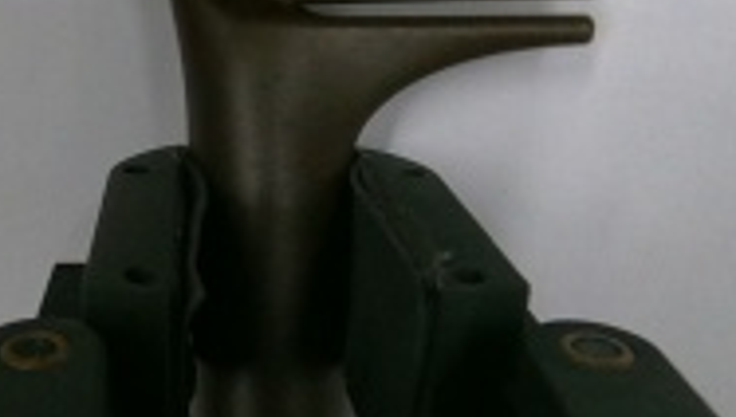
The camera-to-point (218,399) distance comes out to 92 millimetres.
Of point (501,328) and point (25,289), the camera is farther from point (25,289).
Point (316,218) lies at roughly 90 millimetres from the camera.
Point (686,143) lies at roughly 106 millimetres from the camera.
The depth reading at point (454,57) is 95 millimetres.
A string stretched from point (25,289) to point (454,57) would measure 62 millimetres.
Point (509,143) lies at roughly 105 millimetres from the camera.
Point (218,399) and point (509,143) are 45 millimetres apart.
